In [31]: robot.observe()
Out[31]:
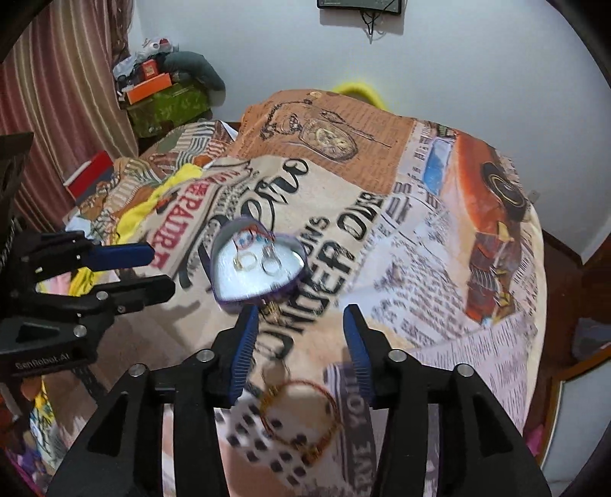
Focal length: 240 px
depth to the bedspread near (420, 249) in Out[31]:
29.9 centimeters
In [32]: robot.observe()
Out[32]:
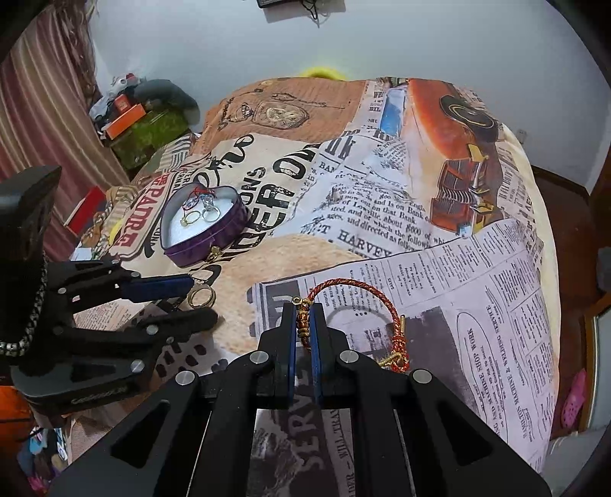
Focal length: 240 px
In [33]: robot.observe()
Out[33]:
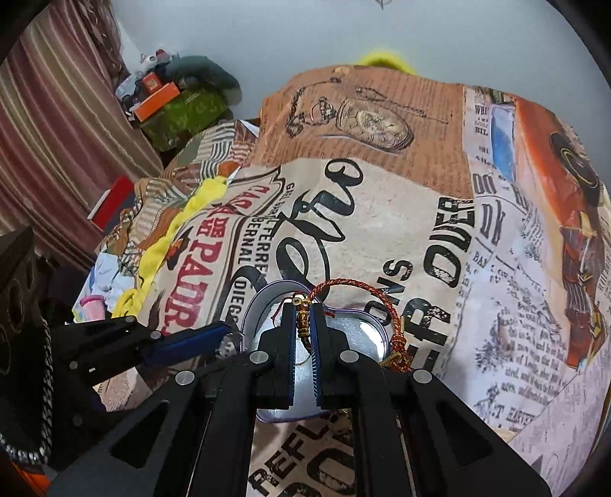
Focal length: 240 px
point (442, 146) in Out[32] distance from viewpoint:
36.6 centimeters
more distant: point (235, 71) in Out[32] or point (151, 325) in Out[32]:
point (235, 71) in Out[32]
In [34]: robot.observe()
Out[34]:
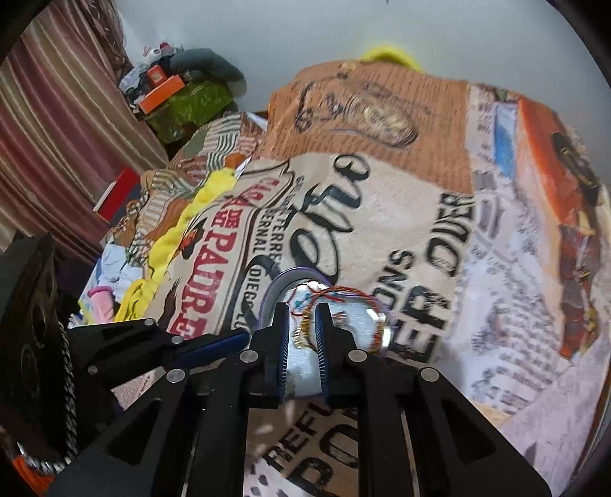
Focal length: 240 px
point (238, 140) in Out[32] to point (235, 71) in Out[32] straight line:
117.1 centimeters
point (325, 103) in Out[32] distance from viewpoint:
50.9 centimeters
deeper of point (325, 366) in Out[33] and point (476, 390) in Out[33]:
point (476, 390) in Out[33]
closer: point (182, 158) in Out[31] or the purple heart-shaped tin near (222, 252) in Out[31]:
the purple heart-shaped tin near (222, 252) in Out[31]
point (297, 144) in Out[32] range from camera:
35.2 centimeters
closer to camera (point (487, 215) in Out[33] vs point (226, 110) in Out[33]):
point (487, 215) in Out[33]
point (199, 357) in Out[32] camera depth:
14.2 centimeters
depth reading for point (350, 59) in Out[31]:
89.3 centimeters
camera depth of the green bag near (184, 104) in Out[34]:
106.6 centimeters
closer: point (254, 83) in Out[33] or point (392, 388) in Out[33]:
point (392, 388) in Out[33]
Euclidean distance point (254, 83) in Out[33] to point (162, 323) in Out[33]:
149.0 centimeters
